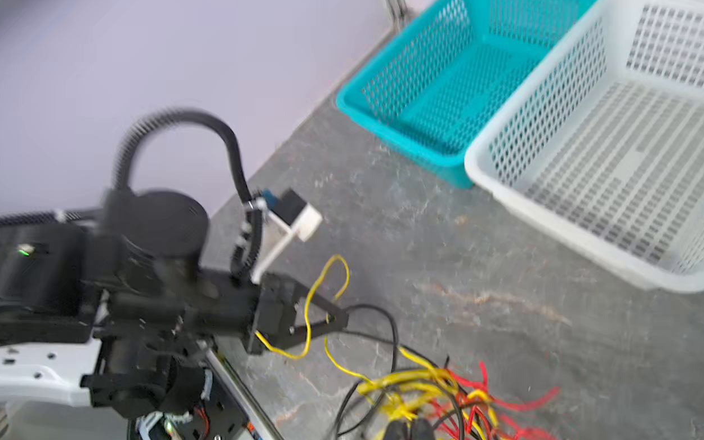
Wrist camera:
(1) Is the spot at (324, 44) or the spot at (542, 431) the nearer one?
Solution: spot at (542, 431)
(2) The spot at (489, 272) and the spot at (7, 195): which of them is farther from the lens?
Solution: spot at (7, 195)
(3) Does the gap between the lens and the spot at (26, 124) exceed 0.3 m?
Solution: yes
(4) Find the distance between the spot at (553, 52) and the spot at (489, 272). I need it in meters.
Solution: 0.276
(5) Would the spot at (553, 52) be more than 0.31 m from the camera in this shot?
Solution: yes
